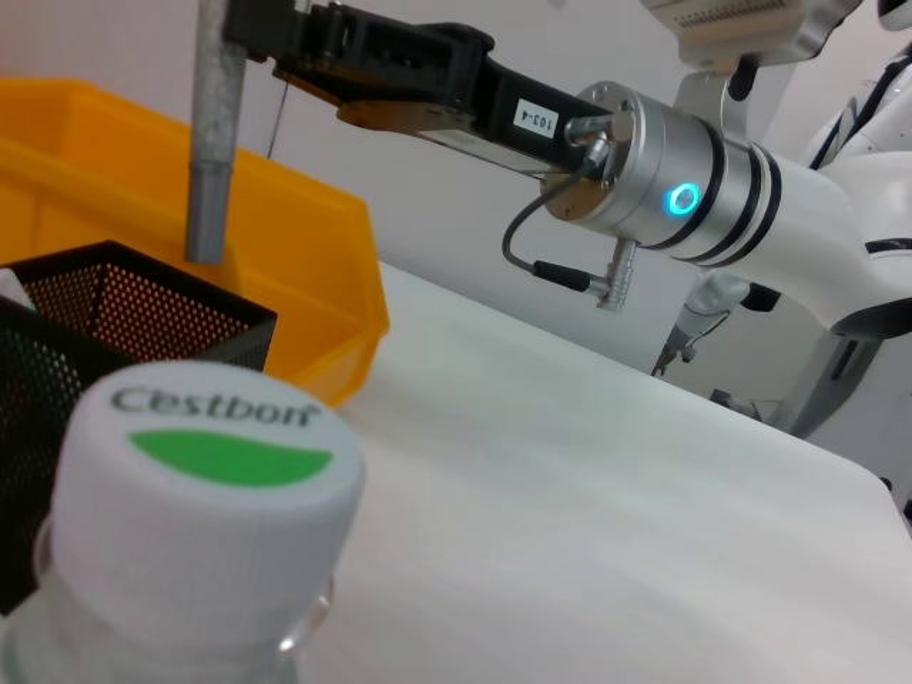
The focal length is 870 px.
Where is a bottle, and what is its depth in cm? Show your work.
Location: (210, 483)
Edges: (53, 504), (325, 589)
Span in the image = sqrt((325 - 53)**2 + (589 - 504)**2) = 285 px
Physical span ~ 3.0 cm
Depth = focal length * physical span / span in the image = 870 * 3.0 / 285 = 9.2 cm
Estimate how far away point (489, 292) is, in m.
0.800
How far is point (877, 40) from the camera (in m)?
2.041
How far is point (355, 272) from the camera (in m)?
0.458
